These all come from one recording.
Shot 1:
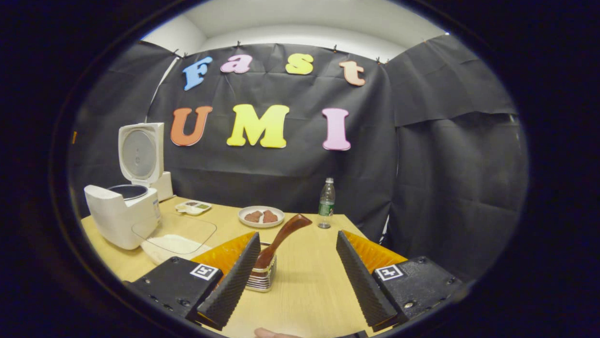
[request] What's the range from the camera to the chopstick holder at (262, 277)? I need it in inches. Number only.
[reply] 8.1
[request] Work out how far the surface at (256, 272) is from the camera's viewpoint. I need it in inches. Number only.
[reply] 8.0
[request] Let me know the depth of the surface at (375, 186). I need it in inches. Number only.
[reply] 35.6
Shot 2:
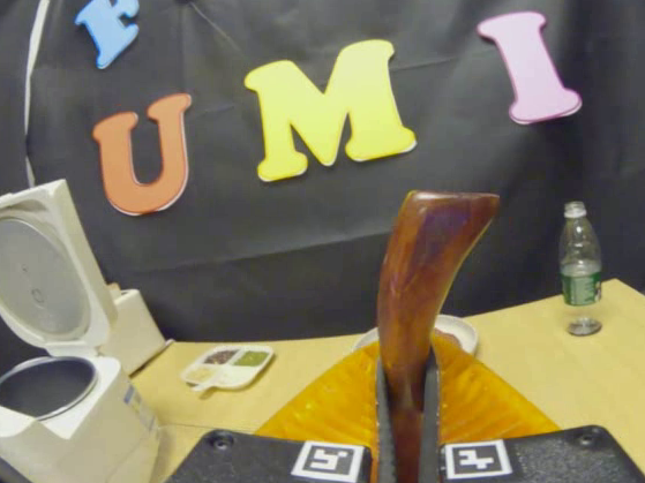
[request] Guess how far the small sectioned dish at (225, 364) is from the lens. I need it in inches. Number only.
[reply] 25.5
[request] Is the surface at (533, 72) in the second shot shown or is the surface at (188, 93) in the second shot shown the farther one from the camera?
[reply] surface at (188, 93) in the second shot shown
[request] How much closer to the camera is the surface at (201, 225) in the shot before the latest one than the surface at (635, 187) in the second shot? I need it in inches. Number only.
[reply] 5.9
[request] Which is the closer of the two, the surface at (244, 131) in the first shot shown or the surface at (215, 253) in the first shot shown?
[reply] surface at (215, 253) in the first shot shown
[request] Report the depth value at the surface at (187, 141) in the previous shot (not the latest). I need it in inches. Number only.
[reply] 30.2
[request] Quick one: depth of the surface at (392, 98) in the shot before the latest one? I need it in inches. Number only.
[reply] 34.0
